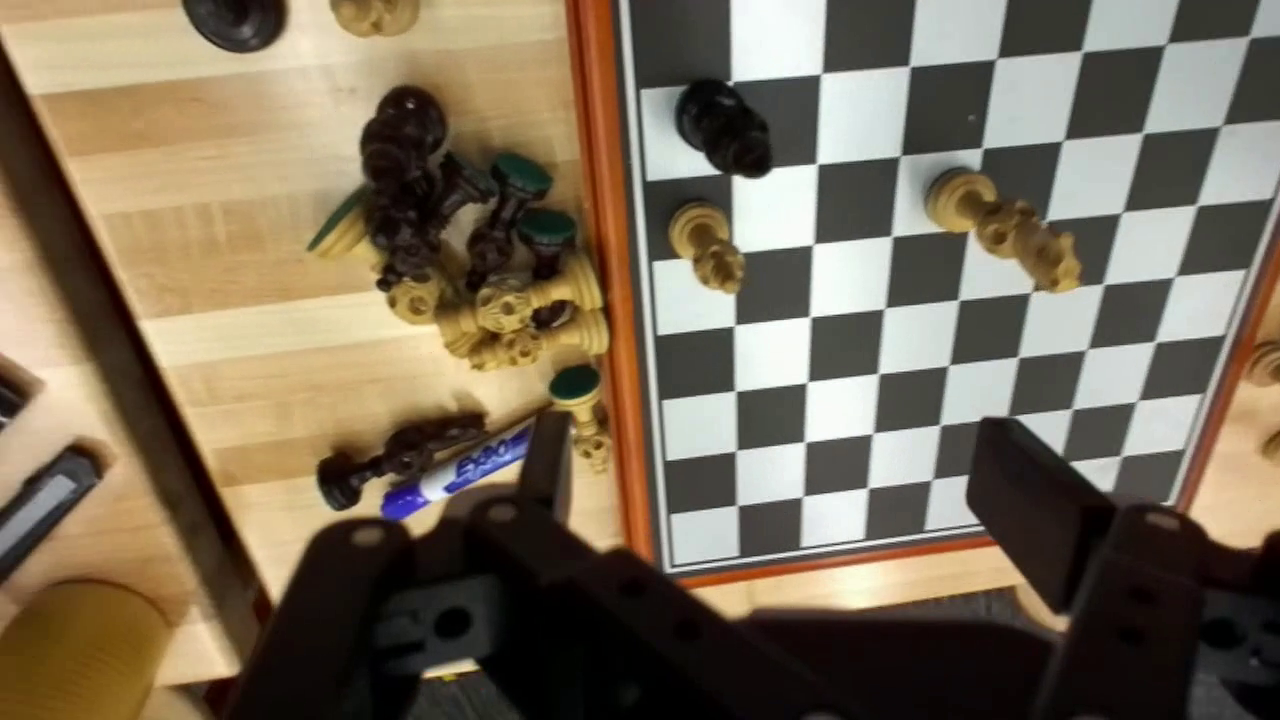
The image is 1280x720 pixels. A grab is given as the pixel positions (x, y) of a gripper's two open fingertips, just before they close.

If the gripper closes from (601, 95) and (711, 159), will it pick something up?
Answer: No

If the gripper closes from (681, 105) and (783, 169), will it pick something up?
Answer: Yes

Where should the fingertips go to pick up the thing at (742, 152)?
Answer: [[668, 204], [804, 67]]

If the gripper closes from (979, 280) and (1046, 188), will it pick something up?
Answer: Yes

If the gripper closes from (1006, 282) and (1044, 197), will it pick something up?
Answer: Yes

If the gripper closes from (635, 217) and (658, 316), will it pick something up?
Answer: No

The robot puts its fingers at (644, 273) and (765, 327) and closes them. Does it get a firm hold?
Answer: No

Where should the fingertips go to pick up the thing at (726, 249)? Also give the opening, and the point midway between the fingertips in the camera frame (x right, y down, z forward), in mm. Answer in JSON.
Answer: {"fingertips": [[702, 201], [717, 298]], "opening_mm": 44, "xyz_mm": [29, -46, 311]}

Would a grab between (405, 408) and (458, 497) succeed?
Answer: Yes

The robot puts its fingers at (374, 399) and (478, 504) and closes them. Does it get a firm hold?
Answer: Yes

